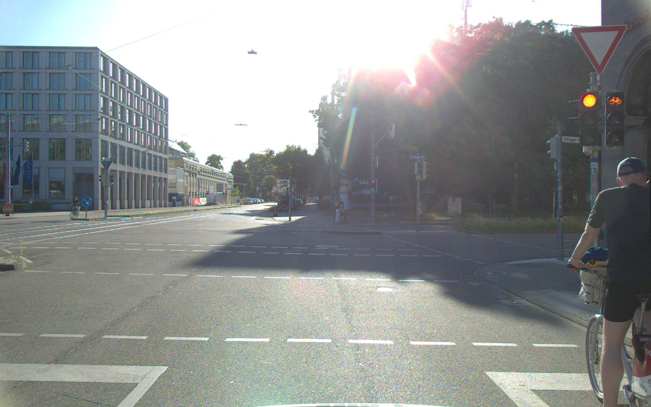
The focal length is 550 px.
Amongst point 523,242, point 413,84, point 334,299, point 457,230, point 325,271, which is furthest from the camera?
point 413,84

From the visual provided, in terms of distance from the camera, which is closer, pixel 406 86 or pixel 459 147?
pixel 459 147

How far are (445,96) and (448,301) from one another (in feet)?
124

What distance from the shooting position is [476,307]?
8.45 metres

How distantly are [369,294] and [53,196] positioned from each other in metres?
76.1

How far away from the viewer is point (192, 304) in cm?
823

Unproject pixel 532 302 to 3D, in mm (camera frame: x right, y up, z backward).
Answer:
(3310, -1602, -8996)

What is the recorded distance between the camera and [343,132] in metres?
48.7

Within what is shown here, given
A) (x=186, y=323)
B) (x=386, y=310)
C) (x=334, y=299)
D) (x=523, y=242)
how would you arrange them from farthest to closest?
(x=523, y=242)
(x=334, y=299)
(x=386, y=310)
(x=186, y=323)

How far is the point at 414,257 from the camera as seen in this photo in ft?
51.9

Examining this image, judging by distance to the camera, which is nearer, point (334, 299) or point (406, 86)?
point (334, 299)

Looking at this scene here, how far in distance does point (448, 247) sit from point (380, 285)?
8738mm

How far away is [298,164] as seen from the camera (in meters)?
77.8

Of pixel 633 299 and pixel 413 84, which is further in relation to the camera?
pixel 413 84

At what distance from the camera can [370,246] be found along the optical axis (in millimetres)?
19114

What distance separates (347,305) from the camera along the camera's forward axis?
332 inches

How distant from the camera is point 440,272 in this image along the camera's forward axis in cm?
1266

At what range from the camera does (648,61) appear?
1307 centimetres

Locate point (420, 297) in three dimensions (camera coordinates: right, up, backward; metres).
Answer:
(1.54, -1.59, -9.35)

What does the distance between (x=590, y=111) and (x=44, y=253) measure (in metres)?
13.7

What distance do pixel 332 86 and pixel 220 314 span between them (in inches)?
1796

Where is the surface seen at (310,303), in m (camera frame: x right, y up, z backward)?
(-0.32, -1.54, -8.60)

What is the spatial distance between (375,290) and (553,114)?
3795 cm
